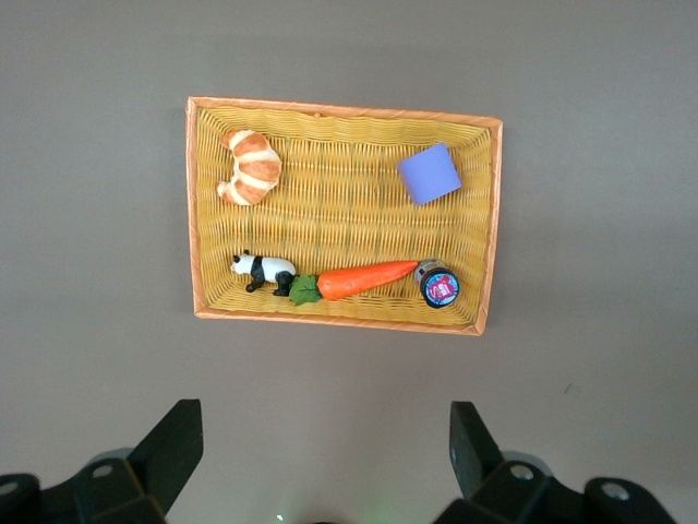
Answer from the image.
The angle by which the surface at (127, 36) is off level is 0 degrees.
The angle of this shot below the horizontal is 80 degrees.
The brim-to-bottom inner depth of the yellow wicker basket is 6 centimetres.
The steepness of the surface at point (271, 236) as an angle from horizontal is 0 degrees.
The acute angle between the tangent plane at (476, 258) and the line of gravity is 21 degrees.
